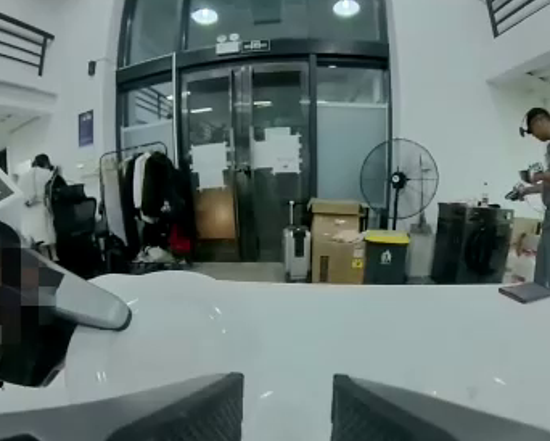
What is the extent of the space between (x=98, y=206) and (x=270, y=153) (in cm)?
230.2

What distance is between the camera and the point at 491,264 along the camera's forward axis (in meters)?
1.797

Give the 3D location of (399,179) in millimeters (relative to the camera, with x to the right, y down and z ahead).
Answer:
(1205, -427, 2213)

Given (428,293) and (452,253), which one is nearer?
(428,293)

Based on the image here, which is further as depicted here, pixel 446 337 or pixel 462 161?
pixel 462 161

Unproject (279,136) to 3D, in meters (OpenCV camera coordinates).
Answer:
(0.042, -1.014, 2.887)

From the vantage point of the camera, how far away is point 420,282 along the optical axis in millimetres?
2280

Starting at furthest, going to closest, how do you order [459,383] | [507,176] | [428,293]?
1. [507,176]
2. [428,293]
3. [459,383]

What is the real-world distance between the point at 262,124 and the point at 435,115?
1977 millimetres

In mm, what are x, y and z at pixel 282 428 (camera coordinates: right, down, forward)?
(4, 187, 172)

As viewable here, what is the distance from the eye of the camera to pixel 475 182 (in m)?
2.332

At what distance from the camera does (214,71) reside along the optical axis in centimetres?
283.6

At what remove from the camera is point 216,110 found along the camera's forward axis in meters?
2.913

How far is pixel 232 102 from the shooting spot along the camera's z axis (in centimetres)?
287.7

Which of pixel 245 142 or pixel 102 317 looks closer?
pixel 102 317

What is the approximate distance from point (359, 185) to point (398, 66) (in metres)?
1.453

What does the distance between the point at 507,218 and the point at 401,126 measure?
1432 mm

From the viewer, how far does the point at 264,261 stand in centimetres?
312.9

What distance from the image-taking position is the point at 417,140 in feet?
7.896

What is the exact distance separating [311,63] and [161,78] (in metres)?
1.908

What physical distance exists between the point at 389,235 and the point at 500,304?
1792 millimetres

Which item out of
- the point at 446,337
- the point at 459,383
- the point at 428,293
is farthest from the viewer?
the point at 428,293

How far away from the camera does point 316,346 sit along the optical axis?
295mm
